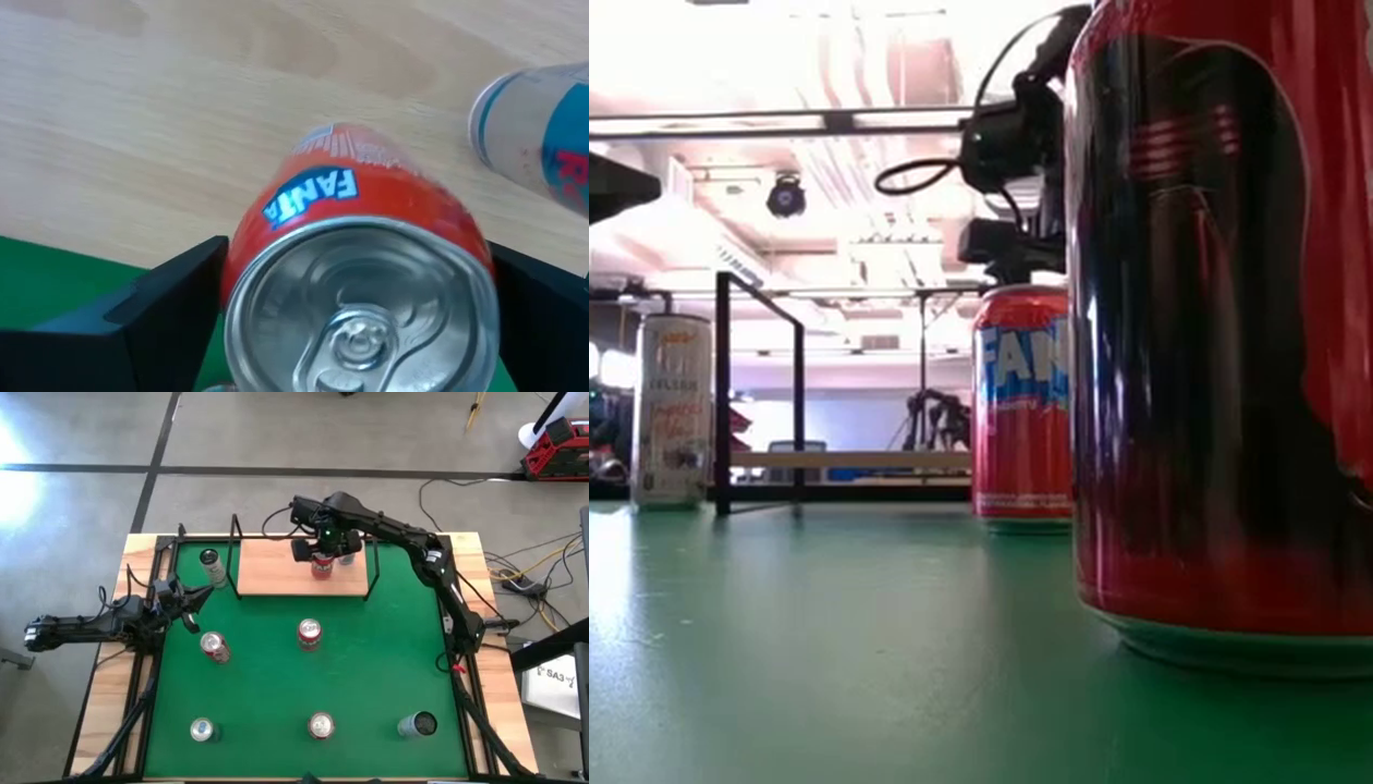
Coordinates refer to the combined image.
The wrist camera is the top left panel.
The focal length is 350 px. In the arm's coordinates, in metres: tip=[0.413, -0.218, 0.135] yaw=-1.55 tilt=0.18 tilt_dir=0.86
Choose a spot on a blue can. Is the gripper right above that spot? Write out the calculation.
Blue can: pixel (583, 130)
Going straight down, the gripper lands at: (353, 255)
Error right in the picture ≈ 0.062 m
Error up in the picture ≈ 0.039 m
Picture right, in the arm's axes = (cos(yaw), sin(yaw)) = (cos(-1.55), sin(-1.55)) = (0.021, -1.000)
Picture up, in the arm's axes = (-sin(yaw), cos(yaw)) = (1.000, 0.021)
Move = error right × picture right + error up × picture up = 0.062 × (0.021, -1.000) + 0.039 × (1.000, 0.021) = (0.040, -0.061) m
Target = tip + move = (0.413, -0.218) + (0.040, -0.061) = (0.453, -0.279) m
Length of the move = √(0.040² + (-0.061)²) = 0.073 m
Lined up (within 0.02 m)? 0.073 ≥ 0.02, so no
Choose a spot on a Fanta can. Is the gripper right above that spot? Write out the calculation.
Fanta can: pixel (357, 261)
Going straight down, the gripper lands at: (353, 255)
Error right in the picture ≈ 0.002 m
Error up in the picture ≈ 0.014 m
Picture right, in the arm's axes = (cos(yaw), sin(yaw)) = (cos(-1.55), sin(-1.55)) = (0.021, -1.000)
Picture up, in the arm's axes = (-sin(yaw), cos(yaw)) = (1.000, 0.021)
Move = error right × picture right + error up × picture up = 0.002 × (0.021, -1.000) + 0.014 × (1.000, 0.021) = (0.014, -0.002) m
Target = tip + move = (0.413, -0.218) + (0.014, -0.002) = (0.427, -0.220) m
Length of the move = √(0.014² + (-0.002)²) = 0.014 m
Lined up (within 0.02 m)? 0.014 < 0.02, so yes
